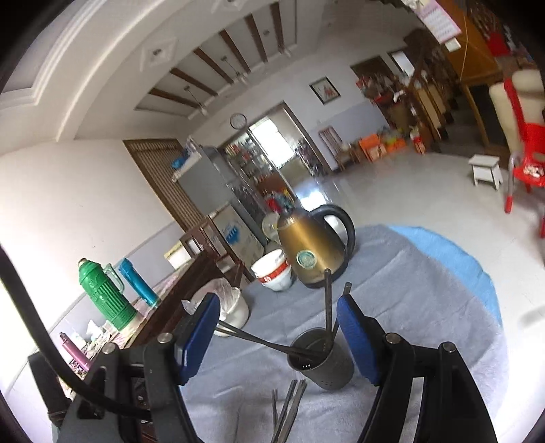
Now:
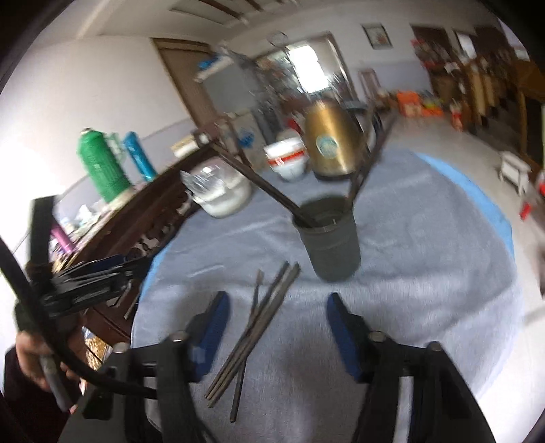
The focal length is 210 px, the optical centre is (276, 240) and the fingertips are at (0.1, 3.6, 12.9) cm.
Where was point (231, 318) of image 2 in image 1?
[259, 432]
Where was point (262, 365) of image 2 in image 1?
out of view
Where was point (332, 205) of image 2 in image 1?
[319, 335]
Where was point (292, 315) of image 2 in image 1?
[307, 421]
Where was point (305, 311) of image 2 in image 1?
[316, 417]
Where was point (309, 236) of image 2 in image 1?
[305, 371]
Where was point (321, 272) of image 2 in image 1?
[322, 386]
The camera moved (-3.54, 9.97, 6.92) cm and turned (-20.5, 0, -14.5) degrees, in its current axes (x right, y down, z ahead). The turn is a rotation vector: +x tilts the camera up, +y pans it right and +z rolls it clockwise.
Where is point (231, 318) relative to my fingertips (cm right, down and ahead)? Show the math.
In image 1: (259, 432)
Lens distortion: too large to triangulate
Depth by eye ~ 30.7 cm
Right of the camera ~ -7.0 cm
Down from the camera ~ 12.3 cm
From the fingertips = (right, down, depth) - fingertips = (-7.0, 12.3, 30.7) - (0.1, 3.6, 12.9) = (-7.1, 8.7, 17.8) cm
Between the fingers? no
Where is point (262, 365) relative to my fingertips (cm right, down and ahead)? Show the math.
In image 1: out of view, so can't triangulate
Depth by eye ~ 23.1 cm
Right of the camera ~ -1.8 cm
Down from the camera ~ 15.8 cm
From the fingertips = (right, down, depth) - fingertips = (-1.8, 15.8, 23.1) - (0.1, 3.6, 12.9) = (-1.9, 12.2, 10.2) cm
Between the fingers? no
